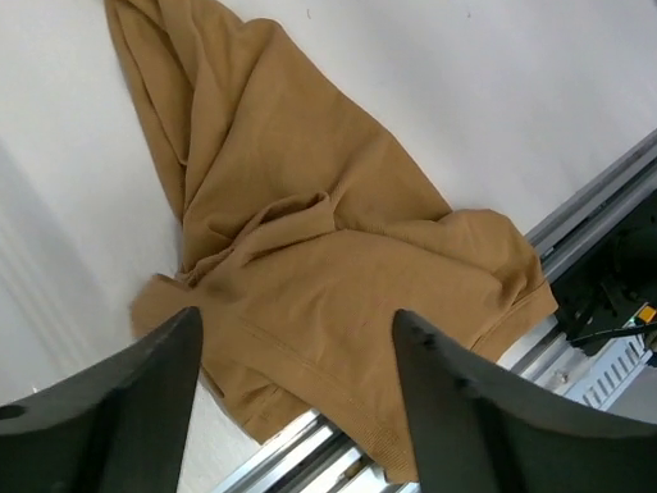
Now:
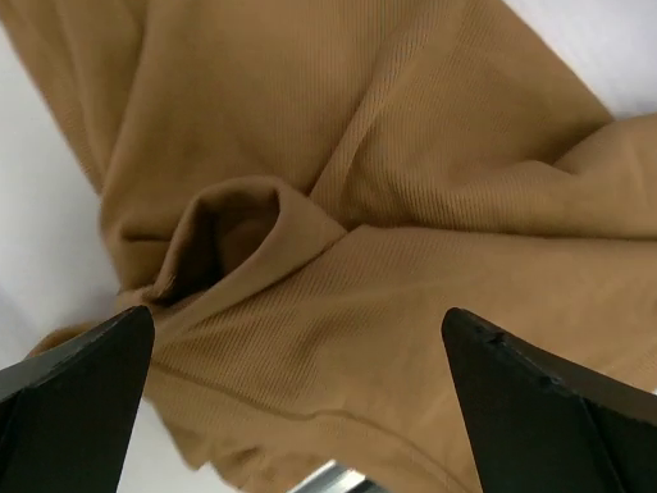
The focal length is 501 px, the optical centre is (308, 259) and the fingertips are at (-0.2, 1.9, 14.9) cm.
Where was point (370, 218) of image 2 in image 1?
[348, 228]
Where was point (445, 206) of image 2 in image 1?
[384, 232]
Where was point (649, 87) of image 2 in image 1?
[467, 200]
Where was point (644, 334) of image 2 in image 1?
[482, 319]
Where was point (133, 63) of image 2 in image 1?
[222, 140]
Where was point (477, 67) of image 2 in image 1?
[392, 175]
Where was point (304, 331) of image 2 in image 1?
[310, 291]
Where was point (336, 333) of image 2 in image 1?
[325, 295]
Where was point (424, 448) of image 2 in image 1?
[364, 400]
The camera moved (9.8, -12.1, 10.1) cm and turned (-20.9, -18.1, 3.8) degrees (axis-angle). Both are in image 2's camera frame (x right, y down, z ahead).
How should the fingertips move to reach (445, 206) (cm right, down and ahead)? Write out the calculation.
Same point in image 1: (384, 232)
Lens distortion: small
Corrected for the turn = (384, 232) rotated by (20.9, 18.1, -3.8) degrees = (570, 7)
Shift in y = 7 - 206 = -199 px
Pixels from centre = 7 - 259 = -252 px
Depth = (focal length * move down - pixels from centre * move ahead) / shift = (501 * (-12.1) - (-252) * 10.1) / (-199) = (-6062.1 - (-2545.2)) / (-199) = -3516.9 / (-199) = 17.7 cm
Right of the camera = (x - centre x) * depth / focal length = (445 - 308) * 17.7 / 501 = 4.8 cm
Down from the camera = (y - centre y) * depth / focal length = (206 - 259) * 17.7 / 501 = -1.9 cm
Offset = (right, down, depth) - fingertips = (4.8, -1.9, 17.7) - (-0.2, 1.9, 14.9) = (5.0, -3.8, 2.8) cm
If I closed now, would that point be between the fingertips? no
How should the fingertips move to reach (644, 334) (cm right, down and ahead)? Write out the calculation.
Same point in image 1: (482, 319)
Lens distortion: small
Corrected for the turn = (482, 319) rotated by (20.9, 18.1, -3.8) degrees = (698, 105)
Shift in y = 105 - 334 = -229 px
Pixels from centre = 105 - 259 = -154 px
Depth = (focal length * move down - pixels from centre * move ahead) / shift = (501 * (-12.1) - (-154) * 10.1) / (-229) = (-6062.1 - (-1555.4)) / (-229) = -4506.7 / (-229) = 19.7 cm
Right of the camera ≈ 13.4 cm
Down from the camera ≈ 3.0 cm
Offset = (right, down, depth) - fingertips = (13.4, 3.0, 19.7) - (-0.2, 1.9, 14.9) = (13.6, 1.1, 4.8) cm
If I closed now, would that point be between the fingertips? no
